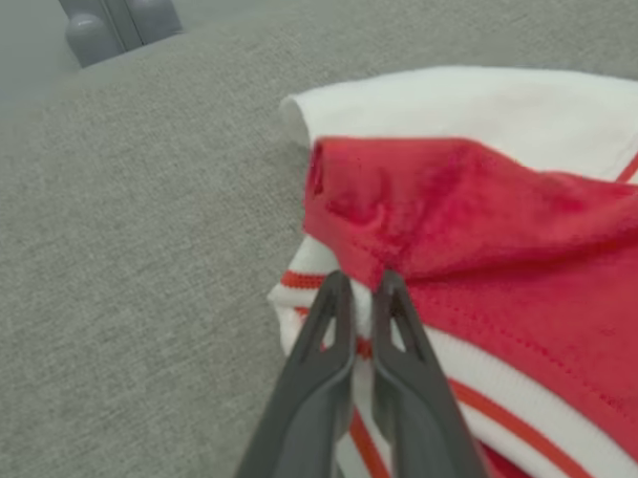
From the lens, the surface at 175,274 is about 158 millimeters away.
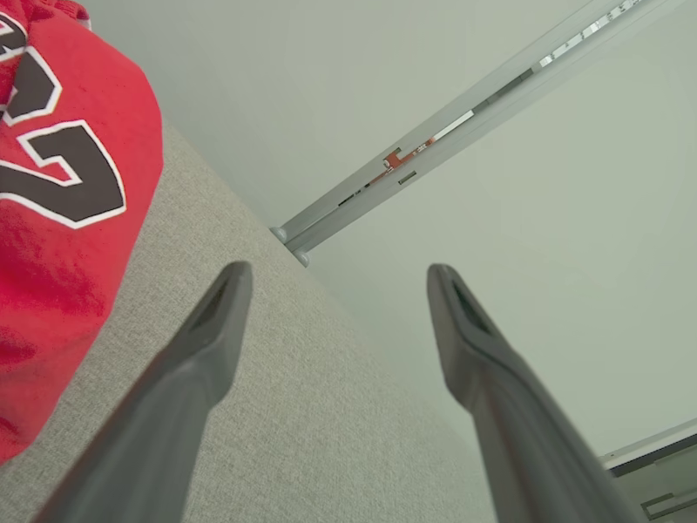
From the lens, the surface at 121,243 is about 173 millimeters away.
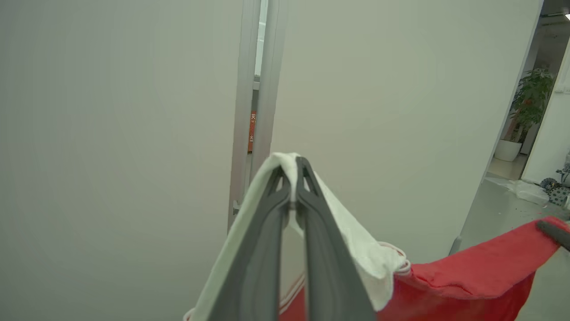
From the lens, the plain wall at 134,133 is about 367 millimeters away.
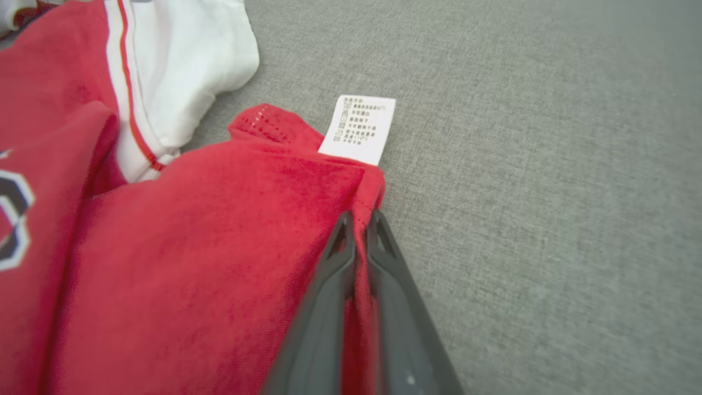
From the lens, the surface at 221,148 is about 101 millimeters away.
